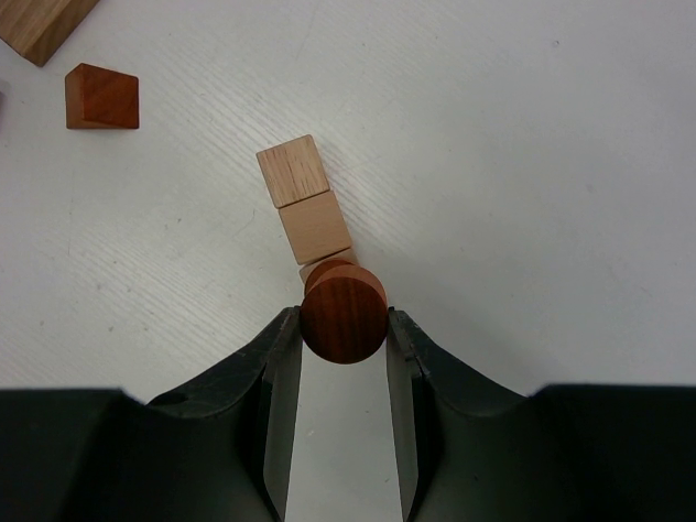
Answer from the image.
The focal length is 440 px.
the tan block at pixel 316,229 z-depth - 21.7 cm.
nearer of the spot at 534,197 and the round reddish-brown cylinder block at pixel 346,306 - The round reddish-brown cylinder block at pixel 346,306.
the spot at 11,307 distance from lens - 24.3 cm.
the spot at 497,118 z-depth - 24.6 cm.
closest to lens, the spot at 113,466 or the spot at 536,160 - The spot at 113,466.
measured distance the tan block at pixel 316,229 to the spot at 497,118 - 12.3 cm.
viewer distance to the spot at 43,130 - 23.9 cm.
